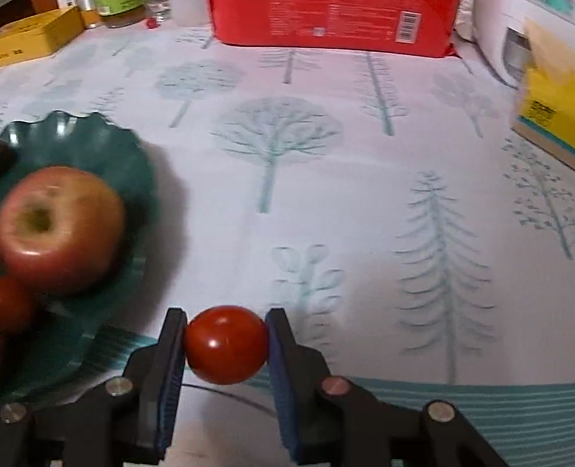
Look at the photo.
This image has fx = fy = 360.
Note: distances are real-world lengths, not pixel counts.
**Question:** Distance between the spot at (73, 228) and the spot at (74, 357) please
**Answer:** 5.6 cm.

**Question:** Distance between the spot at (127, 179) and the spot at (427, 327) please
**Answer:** 18.9 cm.

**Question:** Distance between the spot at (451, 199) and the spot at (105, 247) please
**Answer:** 21.2 cm.

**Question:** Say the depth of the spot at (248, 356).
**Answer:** 10.6 cm.

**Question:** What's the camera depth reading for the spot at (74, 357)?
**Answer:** 12.3 cm.

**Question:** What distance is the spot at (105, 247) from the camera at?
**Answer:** 14.6 cm.

